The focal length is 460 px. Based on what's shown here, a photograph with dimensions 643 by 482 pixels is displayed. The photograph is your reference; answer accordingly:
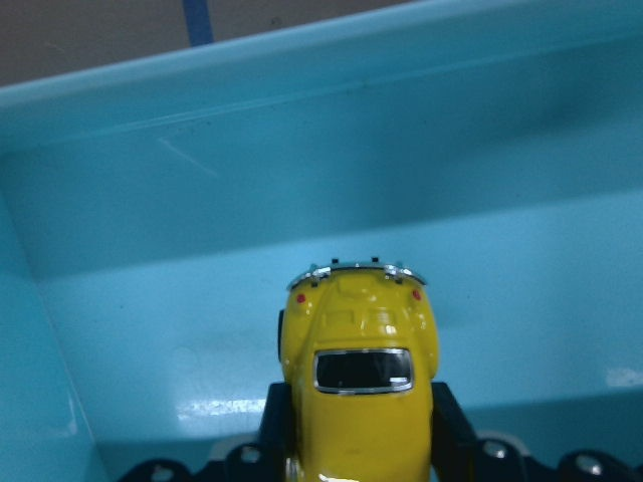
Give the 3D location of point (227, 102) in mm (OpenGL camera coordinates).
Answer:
(-41, 55, -190)

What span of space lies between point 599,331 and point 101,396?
243 mm

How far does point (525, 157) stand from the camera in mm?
191

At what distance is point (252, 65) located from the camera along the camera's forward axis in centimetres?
12.2

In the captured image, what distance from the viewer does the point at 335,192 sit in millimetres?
201

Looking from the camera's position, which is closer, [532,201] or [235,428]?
[532,201]

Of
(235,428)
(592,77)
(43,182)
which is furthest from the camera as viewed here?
(235,428)

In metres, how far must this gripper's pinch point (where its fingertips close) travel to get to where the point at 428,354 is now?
0.04

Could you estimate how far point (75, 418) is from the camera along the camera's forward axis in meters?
0.24

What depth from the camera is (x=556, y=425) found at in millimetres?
223

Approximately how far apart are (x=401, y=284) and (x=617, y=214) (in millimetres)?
119

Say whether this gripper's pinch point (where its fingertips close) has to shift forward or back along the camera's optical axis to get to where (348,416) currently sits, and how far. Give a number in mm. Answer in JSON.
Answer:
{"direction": "back", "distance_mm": 38}

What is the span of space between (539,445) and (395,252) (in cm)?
12.2

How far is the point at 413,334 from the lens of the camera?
12.9 cm

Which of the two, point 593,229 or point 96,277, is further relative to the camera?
point 96,277

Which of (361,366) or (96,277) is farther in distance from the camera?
(96,277)

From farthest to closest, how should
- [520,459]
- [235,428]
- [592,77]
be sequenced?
1. [235,428]
2. [592,77]
3. [520,459]

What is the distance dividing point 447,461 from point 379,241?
99 mm

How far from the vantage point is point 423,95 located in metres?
0.19

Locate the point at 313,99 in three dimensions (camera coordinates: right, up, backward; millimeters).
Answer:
(-6, 57, -191)

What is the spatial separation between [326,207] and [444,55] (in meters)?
0.08

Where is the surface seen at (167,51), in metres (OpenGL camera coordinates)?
(-0.066, 0.077, -0.192)

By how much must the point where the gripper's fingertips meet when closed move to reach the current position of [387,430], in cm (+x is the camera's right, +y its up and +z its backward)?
(0.5, 1.0, 3.8)

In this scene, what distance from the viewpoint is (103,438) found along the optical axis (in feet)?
0.80

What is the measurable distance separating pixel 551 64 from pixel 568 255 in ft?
0.26

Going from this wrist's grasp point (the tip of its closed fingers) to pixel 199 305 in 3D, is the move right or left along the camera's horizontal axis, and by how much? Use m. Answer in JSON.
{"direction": "left", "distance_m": 0.071}

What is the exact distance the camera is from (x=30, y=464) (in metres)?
0.21
